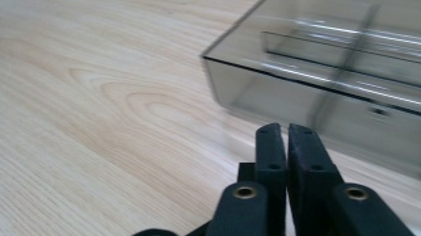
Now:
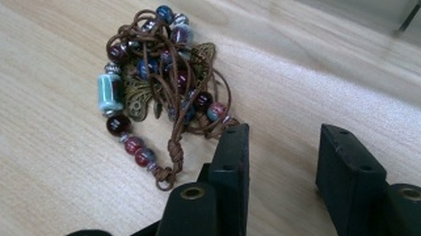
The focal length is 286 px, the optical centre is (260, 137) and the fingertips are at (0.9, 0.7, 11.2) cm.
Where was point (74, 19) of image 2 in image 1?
[141, 158]
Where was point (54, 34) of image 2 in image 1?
[122, 170]
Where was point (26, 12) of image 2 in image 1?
[104, 152]
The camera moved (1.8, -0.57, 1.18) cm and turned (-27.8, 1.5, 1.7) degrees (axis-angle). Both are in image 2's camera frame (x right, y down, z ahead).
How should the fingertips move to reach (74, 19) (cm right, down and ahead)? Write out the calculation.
In image 1: (141, 158)
Lens distortion: small
Corrected for the turn = (141, 158) rotated by (27.8, -1.5, -1.7) degrees = (120, 16)
Parallax in x = 120 − 74 = 46 px
Pixels from centre = 120 − 260 = -140 px
Depth = (focal length × move right − pixels from centre × move ahead) ÷ parallax = (286 × 1.8 − (-140) × 1.18) ÷ 46 = (514.8 − (-165.2)) ÷ 46 = 680 ÷ 46 = 14.8 cm
Right of the camera ≈ -9.8 cm
Down from the camera ≈ -6.2 cm
Offset = (right, down, depth) − fingertips = (-9.8, -6.2, 14.8) − (0.9, 0.7, 11.2) = (-10.7, -6.9, 3.6) cm
Between the fingers? no
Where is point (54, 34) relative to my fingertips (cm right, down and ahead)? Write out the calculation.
In image 1: (122, 170)
Lens distortion: small
Corrected for the turn = (122, 170) rotated by (27.8, -1.5, -1.7) degrees = (103, 30)
Parallax in x = 103 − 54 = 49 px
Pixels from centre = 103 − 260 = -157 px
Depth = (focal length × move right − pixels from centre × move ahead) ÷ parallax = (286 × 1.8 − (-157) × 1.18) ÷ 49 = (514.8 − (-185.26)) ÷ 49 = 700.06 ÷ 49 = 14.3 cm
Right of the camera = (x − centre x) × depth ÷ focal length = (54 − 260) × 14.3 ÷ 286 = -10.3 cm
Down from the camera = (y − centre y) × depth ÷ focal length = (34 − 137) × 14.3 ÷ 286 = -5.2 cm
Offset = (right, down, depth) − fingertips = (-10.3, -5.2, 14.3) − (0.9, 0.7, 11.2) = (-11.2, -5.9, 3.1) cm
Between the fingers? no
